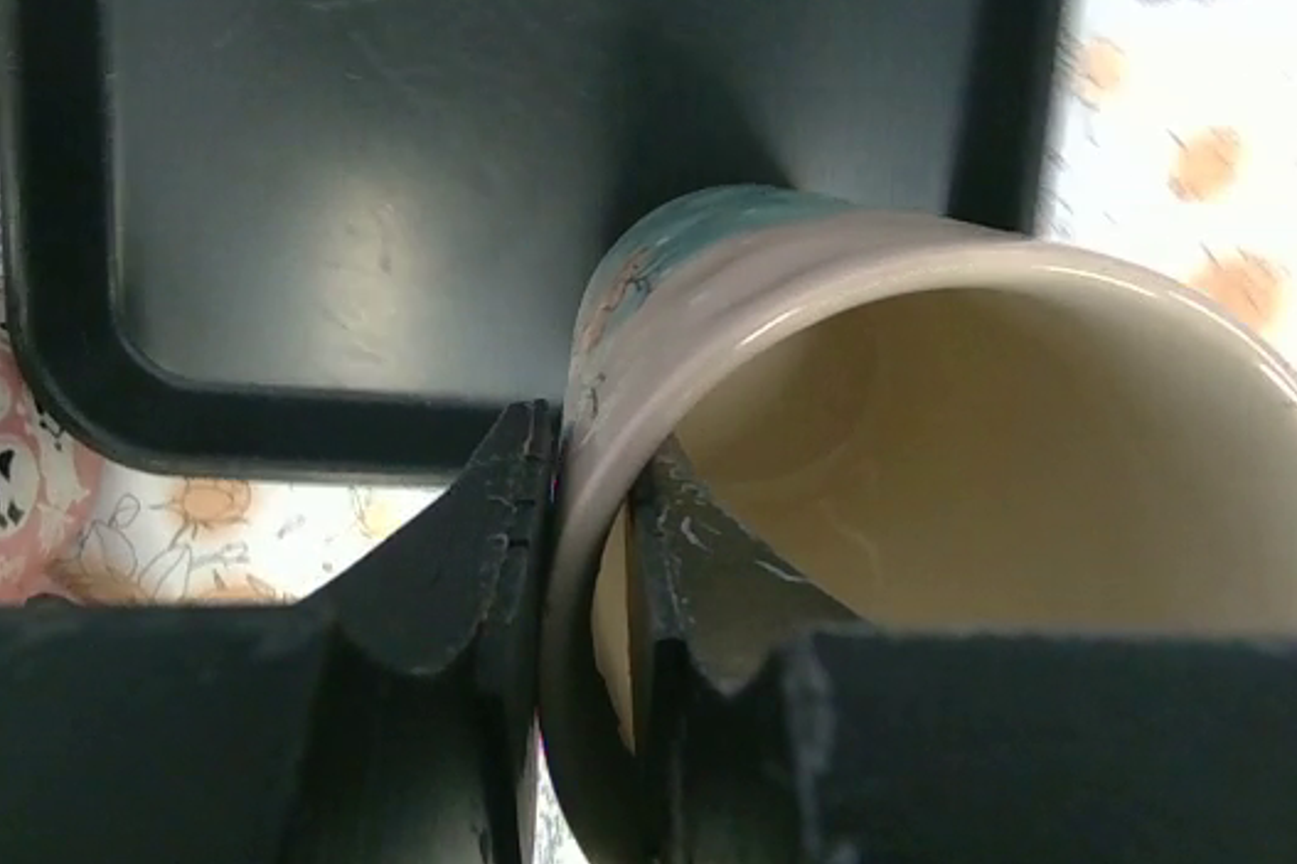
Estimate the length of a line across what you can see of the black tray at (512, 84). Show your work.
Real size ≈ 24.0 cm
Endpoints: (1, 84), (1049, 84)
Apparent size = 1049 - 1 = 1048 px
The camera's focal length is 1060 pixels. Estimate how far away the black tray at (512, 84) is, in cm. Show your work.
Distance from the camera = focal length × real size / apparent size = 1060 × 24.0 / 1048 = 24.3 cm
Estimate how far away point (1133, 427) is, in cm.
13.9
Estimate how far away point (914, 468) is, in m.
0.188
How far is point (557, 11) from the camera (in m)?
0.258
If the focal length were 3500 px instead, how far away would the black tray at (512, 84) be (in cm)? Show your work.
Distance from the camera = focal length × real size / apparent size = 3500 × 24.0 / 1048 = 80.2 cm
